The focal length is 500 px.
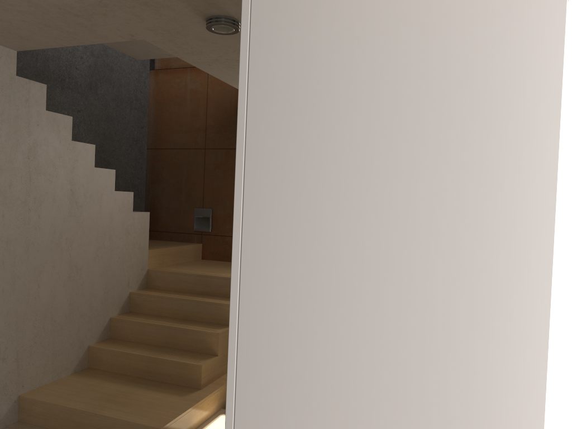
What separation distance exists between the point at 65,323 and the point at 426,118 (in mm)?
3600

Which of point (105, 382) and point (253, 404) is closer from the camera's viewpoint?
point (253, 404)

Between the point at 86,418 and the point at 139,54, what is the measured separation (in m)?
2.89

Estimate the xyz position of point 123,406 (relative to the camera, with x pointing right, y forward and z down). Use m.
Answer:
(-1.08, 3.29, 1.28)

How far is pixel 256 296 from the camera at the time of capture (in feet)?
3.35

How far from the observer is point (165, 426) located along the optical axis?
3.05 m

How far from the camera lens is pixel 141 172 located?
19.1 feet

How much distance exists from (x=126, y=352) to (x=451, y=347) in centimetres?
346

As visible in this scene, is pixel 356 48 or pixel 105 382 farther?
pixel 105 382

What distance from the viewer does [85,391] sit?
352cm

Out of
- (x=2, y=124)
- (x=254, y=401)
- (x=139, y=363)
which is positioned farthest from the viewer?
(x=139, y=363)

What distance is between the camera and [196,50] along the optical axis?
3081 millimetres

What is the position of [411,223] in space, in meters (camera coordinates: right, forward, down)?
(0.23, 0.91, 0.02)

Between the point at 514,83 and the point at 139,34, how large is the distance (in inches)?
96.7

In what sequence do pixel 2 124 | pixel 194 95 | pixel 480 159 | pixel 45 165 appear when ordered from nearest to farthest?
pixel 480 159, pixel 2 124, pixel 45 165, pixel 194 95

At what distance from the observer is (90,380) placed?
3.74 meters

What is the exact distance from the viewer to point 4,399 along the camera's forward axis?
130 inches

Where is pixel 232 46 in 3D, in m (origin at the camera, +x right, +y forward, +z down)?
(-0.32, 2.96, -1.01)

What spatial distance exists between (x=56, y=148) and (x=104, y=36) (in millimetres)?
1098

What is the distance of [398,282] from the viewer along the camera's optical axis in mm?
921

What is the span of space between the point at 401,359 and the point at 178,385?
10.3 ft

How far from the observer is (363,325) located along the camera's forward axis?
0.94 m
